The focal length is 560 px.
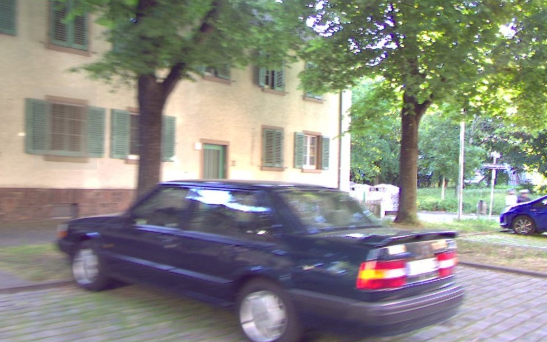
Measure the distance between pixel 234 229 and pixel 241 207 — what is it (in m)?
0.68

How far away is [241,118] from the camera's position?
19534 mm

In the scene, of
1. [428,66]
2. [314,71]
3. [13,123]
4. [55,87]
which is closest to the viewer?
[13,123]

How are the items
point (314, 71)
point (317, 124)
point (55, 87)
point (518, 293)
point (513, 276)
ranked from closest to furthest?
point (518, 293), point (513, 276), point (55, 87), point (314, 71), point (317, 124)

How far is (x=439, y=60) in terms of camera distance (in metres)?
13.2

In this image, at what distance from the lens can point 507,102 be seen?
2048 cm

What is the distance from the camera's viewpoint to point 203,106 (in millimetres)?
18029

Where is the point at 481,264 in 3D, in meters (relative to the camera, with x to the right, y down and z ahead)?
(3.60, 1.61, 10.77)

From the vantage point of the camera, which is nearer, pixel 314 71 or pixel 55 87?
pixel 55 87

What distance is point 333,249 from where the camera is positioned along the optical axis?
4494 millimetres

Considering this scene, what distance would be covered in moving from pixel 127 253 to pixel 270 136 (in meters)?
14.9

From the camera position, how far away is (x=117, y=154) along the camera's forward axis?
15.2m

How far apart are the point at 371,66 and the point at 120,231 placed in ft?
42.6

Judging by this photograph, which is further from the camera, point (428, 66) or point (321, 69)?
point (321, 69)

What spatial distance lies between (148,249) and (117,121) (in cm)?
1027

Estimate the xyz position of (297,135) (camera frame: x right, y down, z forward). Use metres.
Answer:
(0.83, -1.33, 22.00)

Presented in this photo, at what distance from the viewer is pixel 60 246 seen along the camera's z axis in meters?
6.96

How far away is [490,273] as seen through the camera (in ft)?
32.3

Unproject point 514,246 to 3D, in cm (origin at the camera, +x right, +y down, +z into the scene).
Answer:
(535, 167, 1392)

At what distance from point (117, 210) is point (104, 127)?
864 centimetres

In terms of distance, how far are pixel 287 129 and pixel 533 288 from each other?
13.6 meters

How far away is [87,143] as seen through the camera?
47.5 ft

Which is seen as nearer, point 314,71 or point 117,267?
point 117,267
